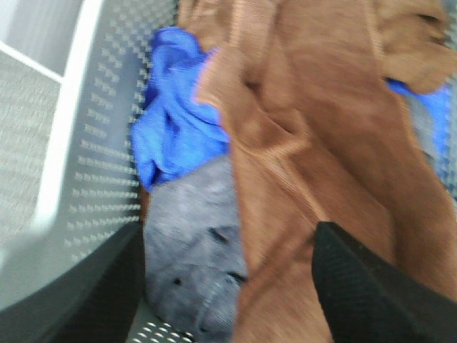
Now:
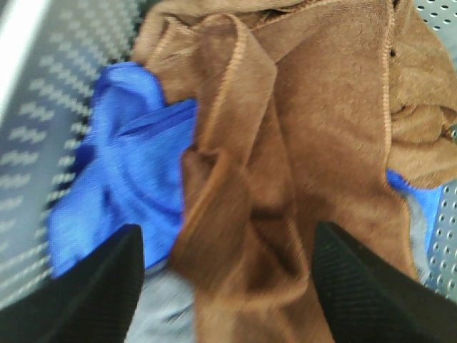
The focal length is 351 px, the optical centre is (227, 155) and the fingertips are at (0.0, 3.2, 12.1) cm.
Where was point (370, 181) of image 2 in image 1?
[369, 84]
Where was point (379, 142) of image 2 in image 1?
[371, 53]
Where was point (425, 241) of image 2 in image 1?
[436, 137]
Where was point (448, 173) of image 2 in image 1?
[440, 72]
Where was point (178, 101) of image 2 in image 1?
[210, 50]
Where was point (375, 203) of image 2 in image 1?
[374, 100]
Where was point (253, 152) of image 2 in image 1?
[264, 70]
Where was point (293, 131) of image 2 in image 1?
[298, 56]
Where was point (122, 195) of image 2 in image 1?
[177, 113]
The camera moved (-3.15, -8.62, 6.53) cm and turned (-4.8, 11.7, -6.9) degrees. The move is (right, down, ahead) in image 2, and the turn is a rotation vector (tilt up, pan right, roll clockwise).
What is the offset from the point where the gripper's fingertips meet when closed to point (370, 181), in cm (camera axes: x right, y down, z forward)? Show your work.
Same point in image 1: (369, 84)
Lens distortion: small
Without the rotation = (369, 84) rotated by (4.8, -11.7, 6.9) degrees = (302, 71)
Parallax in y = 71 − 181 = -110 px
Pixels from centre = 71 − 155 = -84 px
Depth = (focal length × move down − pixels from centre × move ahead) / parallax = (351 × (-8.62) − (-84) × 6.53) / (-110) = (-3025.62 − (-548.52)) / (-110) = -2477.1 / (-110) = 22.5 cm
Right of the camera = (x − centre x) × depth / focal length = (370 − 227) × 22.5 / 351 = 9.2 cm
Down from the camera = (y − centre y) × depth / focal length = (181 − 155) × 22.5 / 351 = 1.7 cm
From the fingertips = (right, down, depth) − fingertips = (9.2, 1.7, 22.5) − (0.0, 3.2, 12.1) = (9.2, -1.5, 10.4) cm
Would the fingertips close on that exact spot? no
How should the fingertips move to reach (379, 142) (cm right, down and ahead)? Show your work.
Same point in image 1: (371, 53)
Lens distortion: small
Without the rotation = (371, 53) rotated by (4.8, -11.7, 6.9) degrees = (308, 41)
Parallax in y = 41 − 142 = -101 px
Pixels from centre = 41 − 155 = -114 px
Depth = (focal length × move down − pixels from centre × move ahead) / parallax = (351 × (-8.62) − (-114) × 6.53) / (-101) = (-3025.62 − (-744.42)) / (-101) = -2281.2 / (-101) = 22.6 cm
Right of the camera = (x − centre x) × depth / focal length = (379 − 227) × 22.6 / 351 = 9.8 cm
Down from the camera = (y − centre y) × depth / focal length = (142 − 155) × 22.6 / 351 = -0.8 cm
From the fingertips = (right, down, depth) − fingertips = (9.8, -0.8, 22.6) − (0.0, 3.2, 12.1) = (9.8, -4.0, 10.5) cm
Would the fingertips close on that exact spot? no
